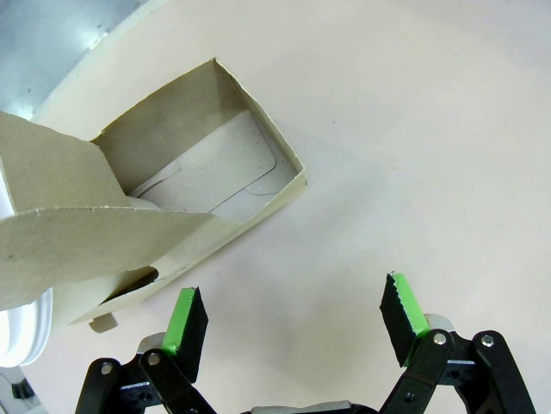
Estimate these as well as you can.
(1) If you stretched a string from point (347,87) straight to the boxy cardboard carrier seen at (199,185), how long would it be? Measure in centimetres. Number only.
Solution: 15
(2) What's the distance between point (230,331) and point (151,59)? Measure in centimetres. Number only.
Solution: 26
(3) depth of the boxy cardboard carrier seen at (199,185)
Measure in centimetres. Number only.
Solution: 25
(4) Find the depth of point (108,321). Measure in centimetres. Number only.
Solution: 26
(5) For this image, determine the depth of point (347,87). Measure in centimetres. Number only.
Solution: 24
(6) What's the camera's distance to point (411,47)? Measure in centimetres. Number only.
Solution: 23
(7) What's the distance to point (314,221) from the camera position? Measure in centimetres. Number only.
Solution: 24
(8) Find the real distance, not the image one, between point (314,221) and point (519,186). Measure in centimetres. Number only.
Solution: 19
